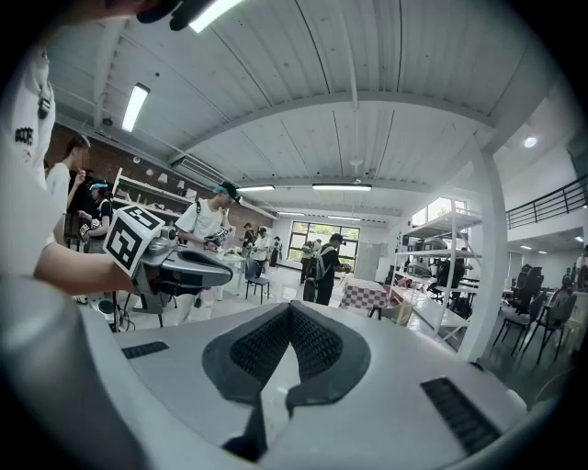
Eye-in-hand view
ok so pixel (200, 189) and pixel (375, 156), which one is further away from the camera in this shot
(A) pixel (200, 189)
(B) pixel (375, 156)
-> (A)
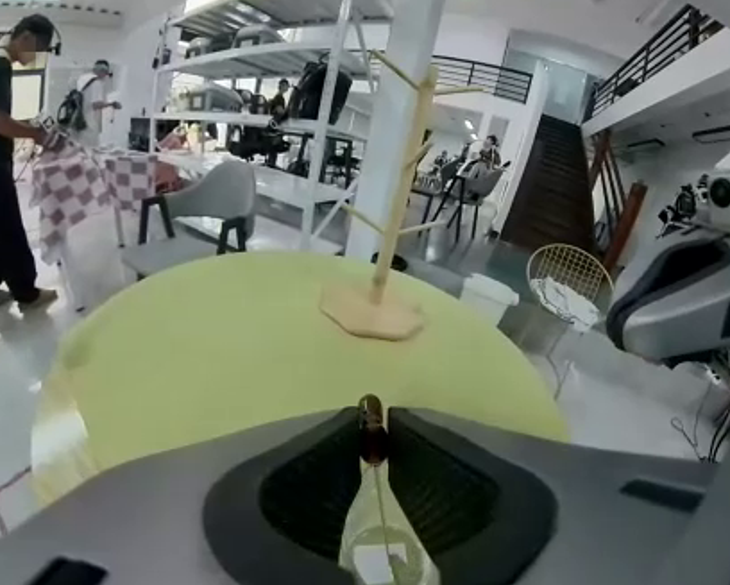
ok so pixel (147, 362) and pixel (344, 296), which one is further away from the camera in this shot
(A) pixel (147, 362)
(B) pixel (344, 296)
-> (B)
